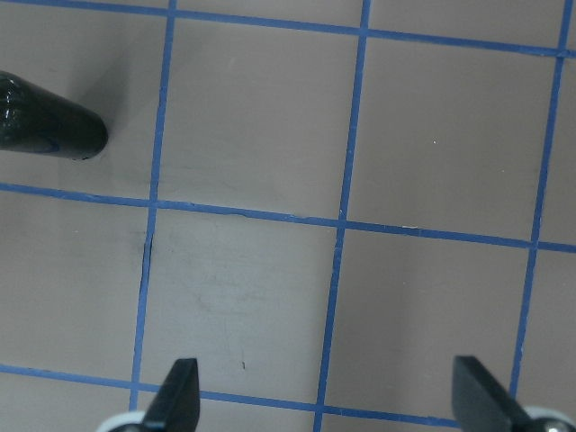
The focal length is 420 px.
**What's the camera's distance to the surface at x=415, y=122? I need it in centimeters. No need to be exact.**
I'd say 52 centimeters.

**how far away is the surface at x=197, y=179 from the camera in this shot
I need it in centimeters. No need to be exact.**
The camera is 53 centimeters from the surface at x=197, y=179.

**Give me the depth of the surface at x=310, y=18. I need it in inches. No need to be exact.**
About 20 inches from the camera.

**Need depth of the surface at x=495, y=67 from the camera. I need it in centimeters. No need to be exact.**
The camera is 51 centimeters from the surface at x=495, y=67.

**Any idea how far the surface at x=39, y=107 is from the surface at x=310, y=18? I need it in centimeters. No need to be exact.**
It's about 32 centimeters.

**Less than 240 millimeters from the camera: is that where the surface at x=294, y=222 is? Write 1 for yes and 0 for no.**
0

